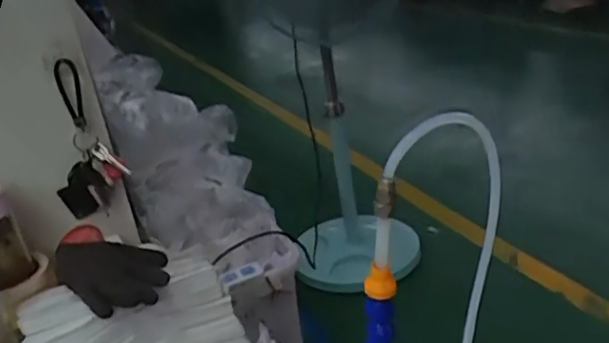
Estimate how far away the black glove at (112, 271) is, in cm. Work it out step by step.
Edges: (59, 243), (166, 284)
True size ≈ 12.3 cm
Apparent size = √((166 − 59)² + (284 − 243)²) = 115 px
Focal length ≈ 620 px
Depth = focal length × true size ÷ apparent size = 620 × 12.3 ÷ 115 = 66.3 cm
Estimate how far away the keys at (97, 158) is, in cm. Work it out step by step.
Edges: (53, 64), (115, 182)
True size ≈ 16.2 cm
Apparent size = √((115 − 53)² + (182 − 64)²) = 133 px
Depth = focal length × true size ÷ apparent size = 620 × 16.2 ÷ 133 = 75.5 cm
